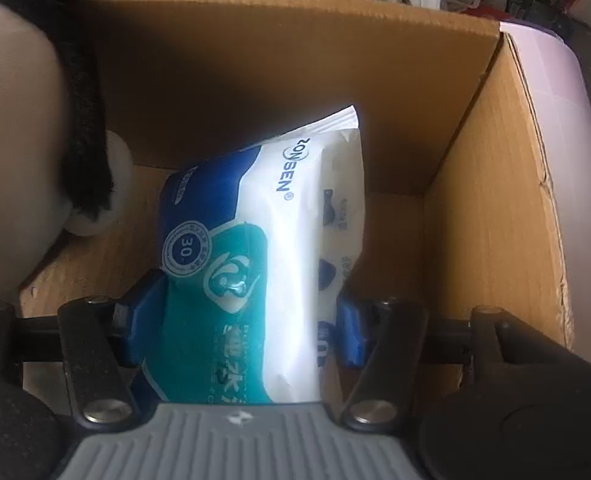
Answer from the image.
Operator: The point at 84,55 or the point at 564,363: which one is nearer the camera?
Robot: the point at 564,363
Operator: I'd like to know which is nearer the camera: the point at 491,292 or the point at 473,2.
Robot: the point at 491,292
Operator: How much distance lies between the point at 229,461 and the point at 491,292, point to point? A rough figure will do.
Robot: 140 mm
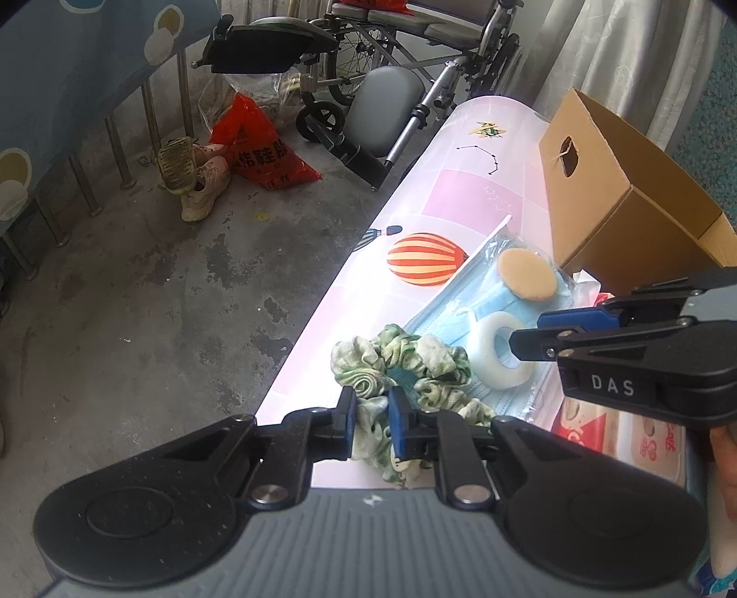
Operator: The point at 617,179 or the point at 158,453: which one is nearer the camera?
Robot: the point at 158,453
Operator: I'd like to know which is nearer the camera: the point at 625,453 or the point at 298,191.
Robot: the point at 625,453
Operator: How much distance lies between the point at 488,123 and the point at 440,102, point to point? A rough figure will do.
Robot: 370 mm
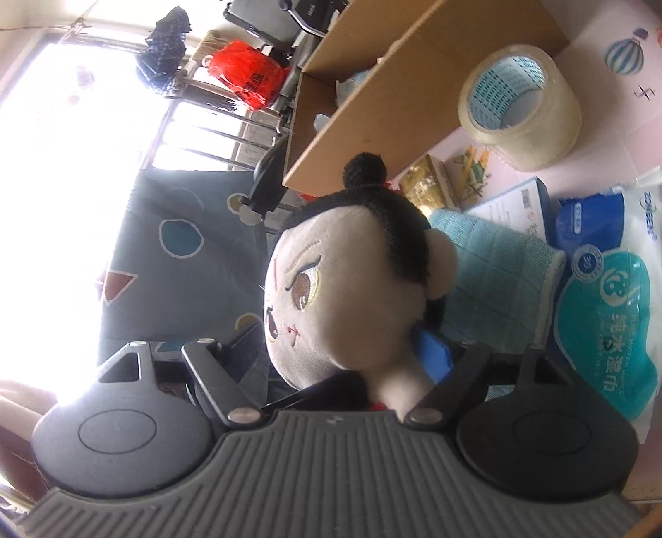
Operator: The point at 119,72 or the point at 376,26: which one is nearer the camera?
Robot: the point at 376,26
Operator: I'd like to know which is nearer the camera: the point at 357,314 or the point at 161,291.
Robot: the point at 357,314
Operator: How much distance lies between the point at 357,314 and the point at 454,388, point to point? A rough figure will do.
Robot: 75 mm
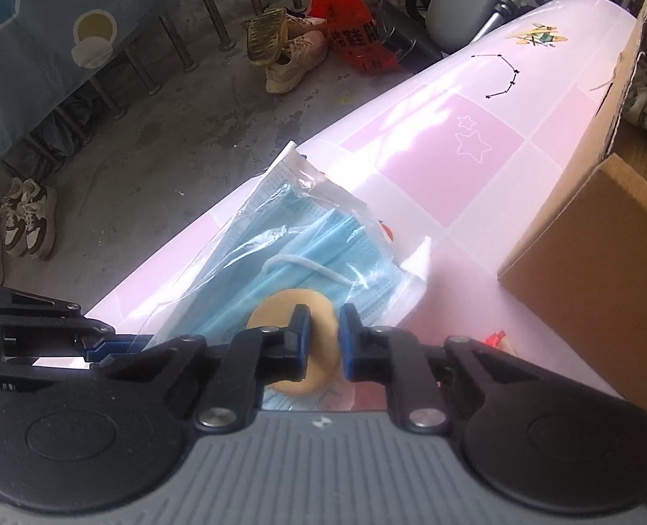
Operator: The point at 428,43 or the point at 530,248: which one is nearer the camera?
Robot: the point at 530,248
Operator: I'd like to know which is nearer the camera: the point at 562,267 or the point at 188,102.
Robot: the point at 562,267
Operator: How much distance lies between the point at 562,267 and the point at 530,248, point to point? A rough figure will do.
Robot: 18 mm
